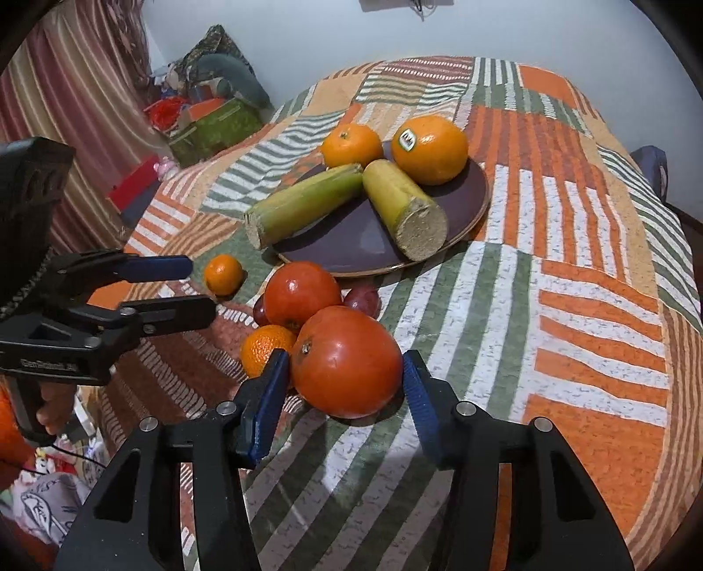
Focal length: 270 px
(1) how far away is the point at column 194, row 209 from the camera in this shot
Measure in m. Digits only.
Solution: 0.354
(2) For the point at column 243, row 429 and the dark purple plate located at column 352, row 245, which is farther from the camera?
Solution: dark purple plate located at column 352, row 245
(3) Quick one: depth of the point at column 238, row 138? Measure in m. Digits only.
Solution: 1.326
(4) The patchwork cloth located at column 571, row 263 is how far from the camera? Measure in m. Digits only.
Solution: 0.135
(5) From the camera's point of view, which is nearer: the point at column 453, row 149 or the point at column 111, row 333?
Solution: point at column 111, row 333
(6) I need to know which of the point at column 221, row 136 and the point at column 387, row 384 is farther from the camera.
Solution: point at column 221, row 136
